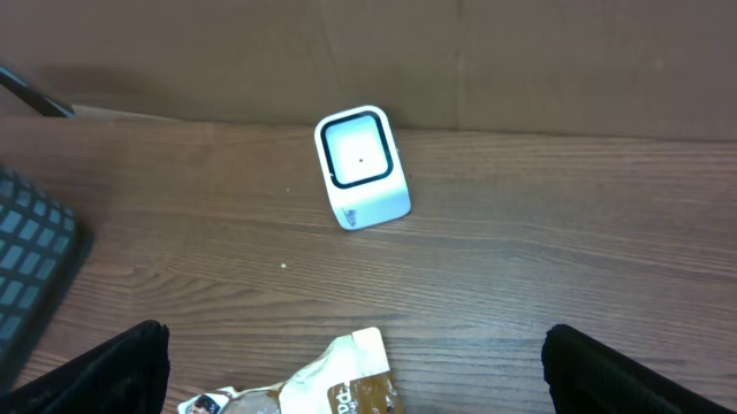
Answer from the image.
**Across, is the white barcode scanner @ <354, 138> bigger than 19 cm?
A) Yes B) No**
B)

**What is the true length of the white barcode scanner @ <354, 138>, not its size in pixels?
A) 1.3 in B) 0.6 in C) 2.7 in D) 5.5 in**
D)

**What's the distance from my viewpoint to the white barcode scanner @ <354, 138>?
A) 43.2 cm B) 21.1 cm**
A)

